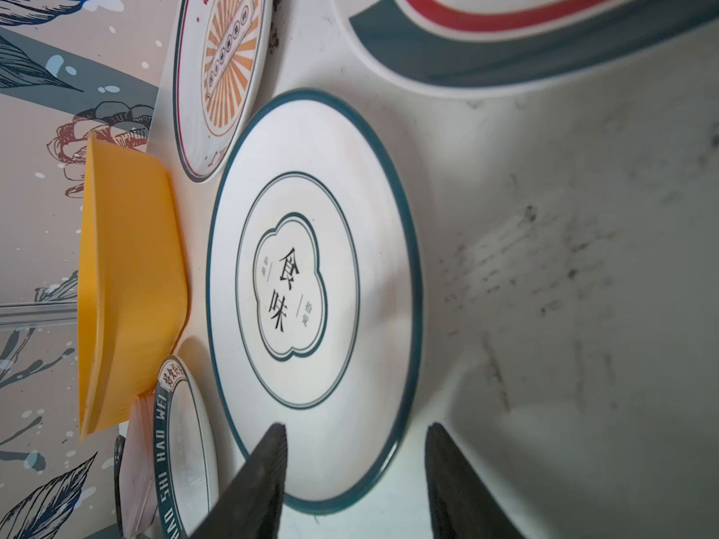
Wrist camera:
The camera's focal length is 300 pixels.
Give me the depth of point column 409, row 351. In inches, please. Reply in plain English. Relative to the camera, point column 409, row 351 sits at a depth of 4.4 inches.
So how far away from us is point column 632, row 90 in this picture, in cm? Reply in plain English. Point column 632, row 90 appears at a camera distance of 6.8 centimetres.
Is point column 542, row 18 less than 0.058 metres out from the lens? no
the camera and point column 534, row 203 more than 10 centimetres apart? no
